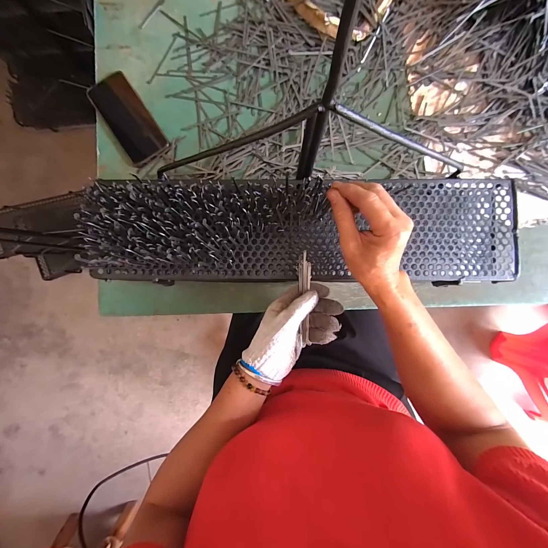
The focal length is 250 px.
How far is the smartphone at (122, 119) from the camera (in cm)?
45.1
